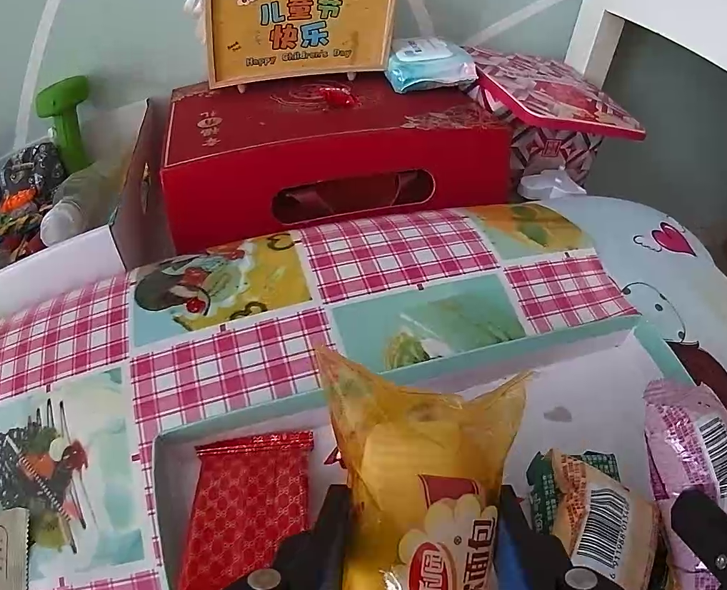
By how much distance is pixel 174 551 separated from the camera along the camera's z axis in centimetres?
15.2

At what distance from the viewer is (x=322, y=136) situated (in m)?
0.365

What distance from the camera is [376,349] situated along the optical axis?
0.251 meters

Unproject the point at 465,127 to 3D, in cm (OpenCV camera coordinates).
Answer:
(9.3, -16.7, 39.9)

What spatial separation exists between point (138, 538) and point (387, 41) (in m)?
0.512

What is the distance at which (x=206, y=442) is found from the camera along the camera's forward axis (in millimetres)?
198

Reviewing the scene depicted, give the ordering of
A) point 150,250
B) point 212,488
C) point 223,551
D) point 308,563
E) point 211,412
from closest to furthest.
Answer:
point 308,563 < point 223,551 < point 212,488 < point 211,412 < point 150,250

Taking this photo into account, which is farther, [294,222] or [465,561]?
[294,222]

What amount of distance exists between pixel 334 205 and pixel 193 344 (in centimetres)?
19.6

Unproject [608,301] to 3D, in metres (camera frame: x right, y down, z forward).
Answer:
(0.181, -0.002, 0.292)

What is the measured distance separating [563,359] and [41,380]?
1.081ft

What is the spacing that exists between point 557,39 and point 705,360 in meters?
0.593

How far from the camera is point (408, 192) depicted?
0.410 meters

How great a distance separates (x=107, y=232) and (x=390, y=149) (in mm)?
246

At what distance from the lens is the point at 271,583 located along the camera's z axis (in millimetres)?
69

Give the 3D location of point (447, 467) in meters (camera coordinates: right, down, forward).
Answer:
(0.019, 0.040, 0.096)

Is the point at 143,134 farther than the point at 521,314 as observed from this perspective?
Yes

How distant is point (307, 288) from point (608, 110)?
0.440 meters

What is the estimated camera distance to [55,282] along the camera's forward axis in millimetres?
281

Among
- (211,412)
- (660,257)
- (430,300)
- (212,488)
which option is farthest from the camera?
(660,257)

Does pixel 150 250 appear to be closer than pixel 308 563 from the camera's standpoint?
No

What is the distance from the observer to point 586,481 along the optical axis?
0.455 ft

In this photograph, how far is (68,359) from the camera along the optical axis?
0.234m
